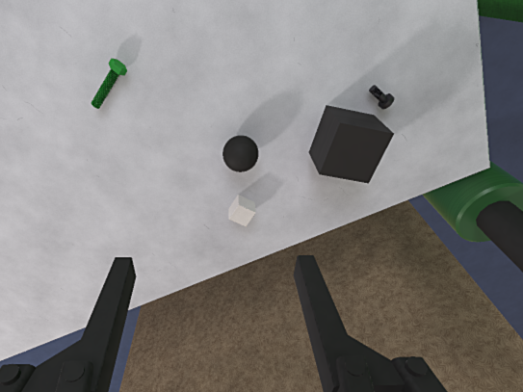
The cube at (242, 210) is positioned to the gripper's right.
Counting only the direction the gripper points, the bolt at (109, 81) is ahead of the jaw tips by 271mm.
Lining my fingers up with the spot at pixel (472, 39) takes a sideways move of 247mm right.
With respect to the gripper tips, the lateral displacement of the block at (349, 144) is 131mm right.
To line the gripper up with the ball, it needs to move 26mm right.
